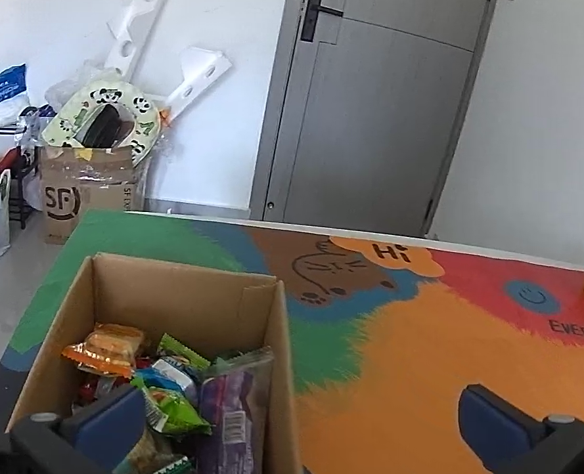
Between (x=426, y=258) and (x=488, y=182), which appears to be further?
(x=488, y=182)

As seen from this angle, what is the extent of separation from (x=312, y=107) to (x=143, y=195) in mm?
782

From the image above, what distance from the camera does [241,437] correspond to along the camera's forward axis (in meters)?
0.280

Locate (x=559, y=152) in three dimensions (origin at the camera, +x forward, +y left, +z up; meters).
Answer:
(1.386, -0.849, 0.283)

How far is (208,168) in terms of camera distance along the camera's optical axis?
2074mm

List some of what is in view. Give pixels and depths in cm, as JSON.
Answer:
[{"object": "cartoon tablecloth", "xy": [408, 353], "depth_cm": 48.5}, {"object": "open cardboard box", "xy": [184, 297], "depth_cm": 37.6}]

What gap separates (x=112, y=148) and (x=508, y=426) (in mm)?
1743

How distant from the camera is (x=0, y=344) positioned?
130.3cm

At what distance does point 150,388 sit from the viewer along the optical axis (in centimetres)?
30.2

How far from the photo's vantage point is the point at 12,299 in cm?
149.5

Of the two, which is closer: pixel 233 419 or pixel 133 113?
pixel 233 419

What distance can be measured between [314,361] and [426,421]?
11.9 cm

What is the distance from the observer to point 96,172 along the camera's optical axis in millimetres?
1684

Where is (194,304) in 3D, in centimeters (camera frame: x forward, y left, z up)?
(37.9, 7.7, -5.2)

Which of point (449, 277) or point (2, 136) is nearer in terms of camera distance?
point (449, 277)

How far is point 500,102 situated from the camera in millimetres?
1765

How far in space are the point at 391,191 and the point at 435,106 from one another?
0.446 meters

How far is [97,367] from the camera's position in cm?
29.7
